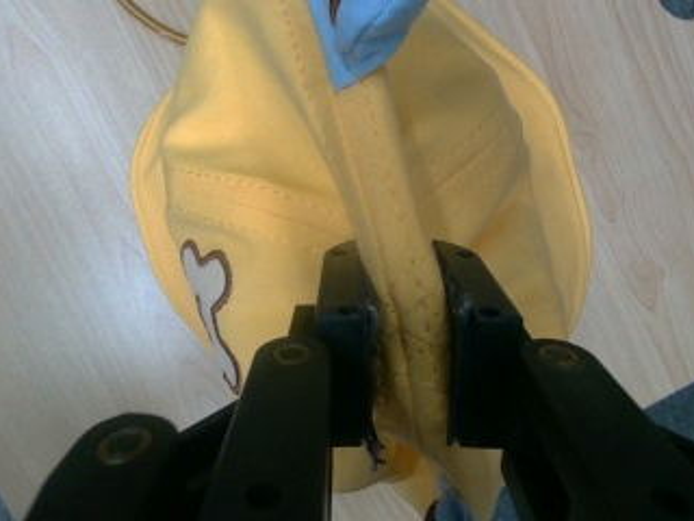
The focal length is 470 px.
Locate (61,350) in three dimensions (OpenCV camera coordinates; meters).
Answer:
(-0.163, 0.052, 0.270)

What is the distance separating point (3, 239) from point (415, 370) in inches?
10.59

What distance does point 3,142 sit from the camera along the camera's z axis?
256 mm

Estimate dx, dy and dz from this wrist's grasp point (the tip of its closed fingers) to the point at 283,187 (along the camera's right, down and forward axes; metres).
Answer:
(-0.026, -0.024, 0.005)

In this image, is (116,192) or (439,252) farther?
(116,192)

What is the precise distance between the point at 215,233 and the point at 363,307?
6.0 centimetres

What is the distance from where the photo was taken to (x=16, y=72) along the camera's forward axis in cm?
25.4

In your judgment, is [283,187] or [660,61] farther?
[660,61]

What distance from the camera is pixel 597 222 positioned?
0.30 m

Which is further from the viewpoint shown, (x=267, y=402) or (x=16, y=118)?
(x=16, y=118)

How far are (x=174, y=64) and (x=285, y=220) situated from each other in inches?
7.66

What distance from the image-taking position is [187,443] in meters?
0.06

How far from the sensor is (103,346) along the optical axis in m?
0.27

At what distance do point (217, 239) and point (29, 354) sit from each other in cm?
21.3

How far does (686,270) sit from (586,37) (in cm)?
16.9

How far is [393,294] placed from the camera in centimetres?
8.6

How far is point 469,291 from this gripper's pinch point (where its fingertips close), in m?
0.03

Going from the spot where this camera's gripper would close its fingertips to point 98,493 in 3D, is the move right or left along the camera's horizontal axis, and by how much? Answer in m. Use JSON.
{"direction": "left", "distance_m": 0.037}

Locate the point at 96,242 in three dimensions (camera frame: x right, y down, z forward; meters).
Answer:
(-0.141, -0.010, 0.267)

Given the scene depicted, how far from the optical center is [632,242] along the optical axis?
1.018ft

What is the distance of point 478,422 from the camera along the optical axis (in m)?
0.08

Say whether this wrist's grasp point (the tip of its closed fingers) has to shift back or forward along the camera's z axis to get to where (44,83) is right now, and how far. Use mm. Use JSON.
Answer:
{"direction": "forward", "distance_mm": 144}

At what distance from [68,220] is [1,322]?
2.71 inches

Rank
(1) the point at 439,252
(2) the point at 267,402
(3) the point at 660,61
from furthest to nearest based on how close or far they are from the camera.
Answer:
1. (3) the point at 660,61
2. (1) the point at 439,252
3. (2) the point at 267,402

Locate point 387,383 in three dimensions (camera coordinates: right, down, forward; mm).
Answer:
(8, 23, 90)

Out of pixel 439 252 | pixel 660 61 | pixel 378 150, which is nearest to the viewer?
pixel 378 150

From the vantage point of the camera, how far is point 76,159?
26.2 centimetres
